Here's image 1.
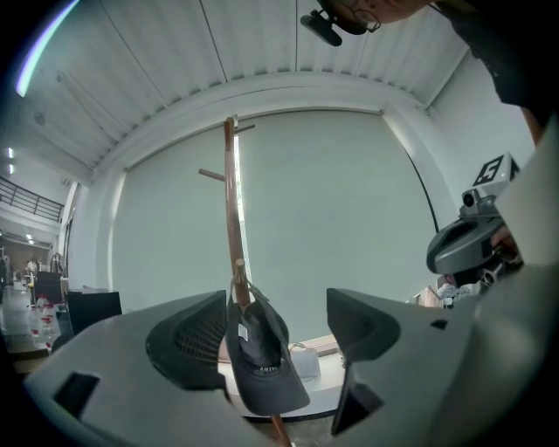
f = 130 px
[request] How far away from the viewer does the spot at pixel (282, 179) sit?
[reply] Approx. 984 millimeters.
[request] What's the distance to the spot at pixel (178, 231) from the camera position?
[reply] Approx. 936 millimeters.
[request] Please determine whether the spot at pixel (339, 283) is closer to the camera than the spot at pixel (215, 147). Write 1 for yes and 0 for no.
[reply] 1
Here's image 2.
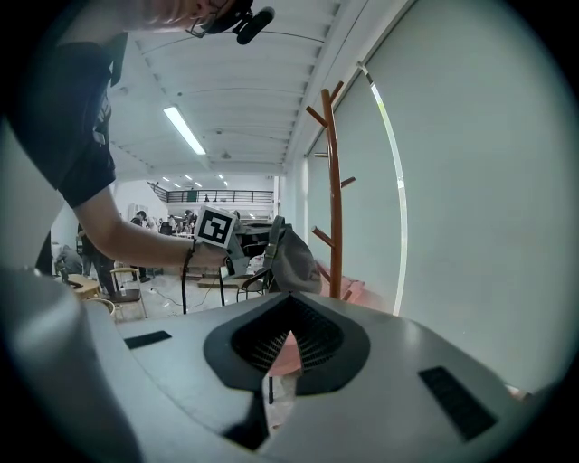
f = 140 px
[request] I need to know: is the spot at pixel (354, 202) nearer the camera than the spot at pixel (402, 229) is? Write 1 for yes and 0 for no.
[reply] 0
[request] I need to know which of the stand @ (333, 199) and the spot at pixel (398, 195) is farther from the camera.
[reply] The spot at pixel (398, 195).
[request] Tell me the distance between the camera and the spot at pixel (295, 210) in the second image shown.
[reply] Approx. 2556 millimeters.
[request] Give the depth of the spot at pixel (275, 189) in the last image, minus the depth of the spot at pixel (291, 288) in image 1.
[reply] 3064 millimeters.
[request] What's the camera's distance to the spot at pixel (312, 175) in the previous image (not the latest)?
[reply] Approx. 980 millimeters.
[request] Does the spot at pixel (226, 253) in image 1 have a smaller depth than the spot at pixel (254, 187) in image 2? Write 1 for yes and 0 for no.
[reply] 1
